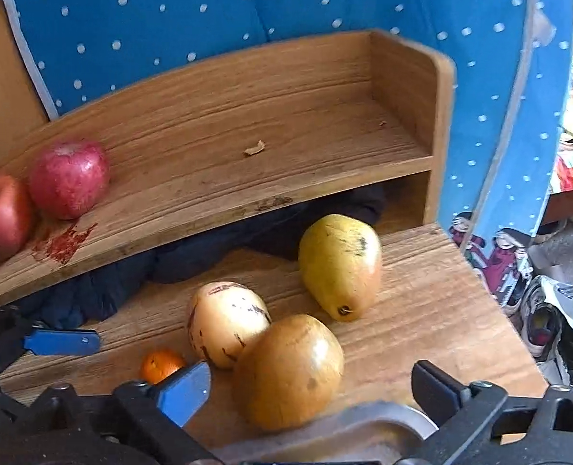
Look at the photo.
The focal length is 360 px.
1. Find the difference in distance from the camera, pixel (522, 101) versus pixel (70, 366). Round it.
0.04 metres more distance.
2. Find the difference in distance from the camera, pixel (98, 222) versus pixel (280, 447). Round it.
0.08 metres more distance.
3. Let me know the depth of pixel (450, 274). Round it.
Close to 0.24 metres.
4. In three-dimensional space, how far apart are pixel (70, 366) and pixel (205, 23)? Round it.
Looks like 0.29 metres.
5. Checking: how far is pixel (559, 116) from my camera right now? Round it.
Pixel (559, 116) sits about 0.27 metres away.
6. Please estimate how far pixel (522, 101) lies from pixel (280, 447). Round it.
Roughly 0.35 metres in a straight line.
